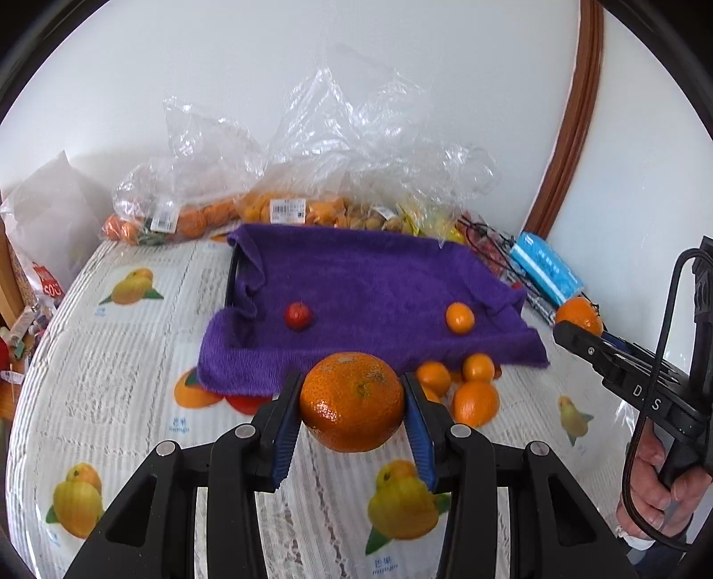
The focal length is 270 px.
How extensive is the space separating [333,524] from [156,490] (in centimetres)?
13.3

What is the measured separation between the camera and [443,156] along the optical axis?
0.852 ft

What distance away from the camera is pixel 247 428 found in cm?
7.6

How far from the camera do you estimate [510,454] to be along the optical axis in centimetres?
6.8

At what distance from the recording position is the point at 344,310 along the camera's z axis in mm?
285

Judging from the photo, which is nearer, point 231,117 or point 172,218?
point 172,218

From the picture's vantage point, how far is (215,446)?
6.6 centimetres

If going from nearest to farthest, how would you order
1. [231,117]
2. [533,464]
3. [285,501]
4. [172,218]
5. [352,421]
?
1. [533,464]
2. [352,421]
3. [285,501]
4. [172,218]
5. [231,117]

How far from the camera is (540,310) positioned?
1.260ft

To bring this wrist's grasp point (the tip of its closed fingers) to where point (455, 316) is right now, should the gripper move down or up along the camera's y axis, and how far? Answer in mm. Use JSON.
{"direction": "up", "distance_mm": 27}

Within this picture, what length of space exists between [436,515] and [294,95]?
42.7cm

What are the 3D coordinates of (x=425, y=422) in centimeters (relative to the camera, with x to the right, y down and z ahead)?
(2.4, 3.7, 8.2)

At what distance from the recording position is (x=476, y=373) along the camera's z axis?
0.233 m

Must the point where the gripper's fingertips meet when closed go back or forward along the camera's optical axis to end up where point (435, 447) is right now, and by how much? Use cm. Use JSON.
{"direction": "back", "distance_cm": 6.1}

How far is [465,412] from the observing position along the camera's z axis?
0.195 metres

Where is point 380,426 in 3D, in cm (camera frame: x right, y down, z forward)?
(1.0, 4.2, 9.1)

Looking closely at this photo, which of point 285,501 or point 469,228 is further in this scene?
point 469,228

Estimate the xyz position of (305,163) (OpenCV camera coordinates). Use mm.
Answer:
(-62, -193, 322)

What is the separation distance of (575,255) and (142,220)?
89.0cm

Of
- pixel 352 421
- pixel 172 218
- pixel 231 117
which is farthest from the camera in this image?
pixel 231 117

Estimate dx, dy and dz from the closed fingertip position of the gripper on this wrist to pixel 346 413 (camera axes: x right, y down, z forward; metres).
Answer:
(-0.001, 0.001, -0.041)

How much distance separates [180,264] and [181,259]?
0.042 feet

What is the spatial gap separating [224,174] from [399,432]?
1.030 feet

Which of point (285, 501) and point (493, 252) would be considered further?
point (493, 252)

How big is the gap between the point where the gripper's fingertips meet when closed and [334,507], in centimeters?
9.7

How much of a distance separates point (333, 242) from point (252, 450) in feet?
1.030

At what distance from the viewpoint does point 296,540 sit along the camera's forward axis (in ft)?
0.397
